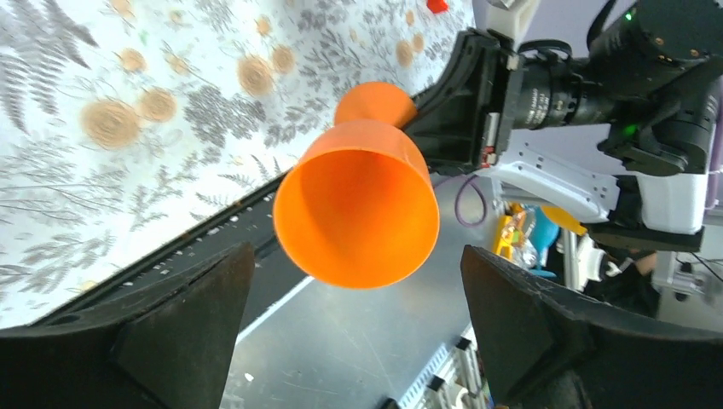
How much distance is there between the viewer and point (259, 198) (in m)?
0.412

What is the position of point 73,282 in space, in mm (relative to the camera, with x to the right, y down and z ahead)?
(-239, 61, 299)

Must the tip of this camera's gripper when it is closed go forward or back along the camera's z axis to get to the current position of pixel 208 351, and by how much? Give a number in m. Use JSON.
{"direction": "back", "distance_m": 0.044}

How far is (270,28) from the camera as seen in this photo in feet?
1.300

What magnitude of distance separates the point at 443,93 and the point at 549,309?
24.4cm

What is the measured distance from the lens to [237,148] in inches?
15.20

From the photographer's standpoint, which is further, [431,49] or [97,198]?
[431,49]

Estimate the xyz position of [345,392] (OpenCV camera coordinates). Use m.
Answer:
(-0.026, 0.276, 0.548)

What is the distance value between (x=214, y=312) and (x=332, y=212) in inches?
4.49

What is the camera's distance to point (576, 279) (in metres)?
1.272

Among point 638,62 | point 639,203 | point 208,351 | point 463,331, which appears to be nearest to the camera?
point 208,351

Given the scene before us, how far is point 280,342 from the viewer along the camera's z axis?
0.451 meters

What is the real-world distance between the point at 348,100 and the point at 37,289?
0.936 feet

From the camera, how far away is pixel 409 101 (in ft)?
1.002

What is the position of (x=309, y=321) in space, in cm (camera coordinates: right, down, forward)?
(-7.0, 14.9, 48.2)

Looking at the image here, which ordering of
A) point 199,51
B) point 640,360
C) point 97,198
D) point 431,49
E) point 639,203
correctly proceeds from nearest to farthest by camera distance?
1. point 640,360
2. point 97,198
3. point 199,51
4. point 639,203
5. point 431,49

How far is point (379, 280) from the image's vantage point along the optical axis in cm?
19.8

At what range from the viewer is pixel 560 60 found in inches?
11.57

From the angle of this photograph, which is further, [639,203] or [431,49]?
[431,49]

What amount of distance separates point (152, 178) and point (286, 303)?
0.696 ft

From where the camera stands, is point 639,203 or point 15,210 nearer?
point 15,210

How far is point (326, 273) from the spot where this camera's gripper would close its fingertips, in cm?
5.8

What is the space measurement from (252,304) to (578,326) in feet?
1.293

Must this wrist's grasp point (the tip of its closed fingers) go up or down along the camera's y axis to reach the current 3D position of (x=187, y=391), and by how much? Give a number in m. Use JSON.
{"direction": "down", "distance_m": 0.029}

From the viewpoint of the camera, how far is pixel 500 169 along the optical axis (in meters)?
0.464

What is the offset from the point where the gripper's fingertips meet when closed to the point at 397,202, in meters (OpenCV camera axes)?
(0.022, -0.022, 0.064)

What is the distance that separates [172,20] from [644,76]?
14.99 inches
